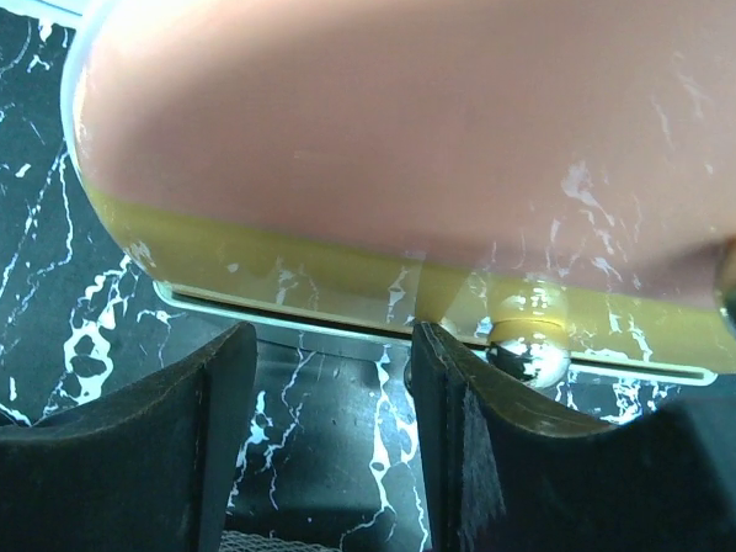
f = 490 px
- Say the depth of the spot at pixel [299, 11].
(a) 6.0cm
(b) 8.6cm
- (b)
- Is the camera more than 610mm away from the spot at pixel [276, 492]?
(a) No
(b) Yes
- (a)
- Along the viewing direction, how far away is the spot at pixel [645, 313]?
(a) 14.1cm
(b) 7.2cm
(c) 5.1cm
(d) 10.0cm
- (a)
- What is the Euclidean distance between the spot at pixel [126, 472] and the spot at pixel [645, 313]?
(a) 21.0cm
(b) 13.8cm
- (b)
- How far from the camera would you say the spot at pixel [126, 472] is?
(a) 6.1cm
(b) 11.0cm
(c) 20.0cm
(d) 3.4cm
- (a)
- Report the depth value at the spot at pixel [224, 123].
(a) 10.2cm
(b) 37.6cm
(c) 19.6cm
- (a)
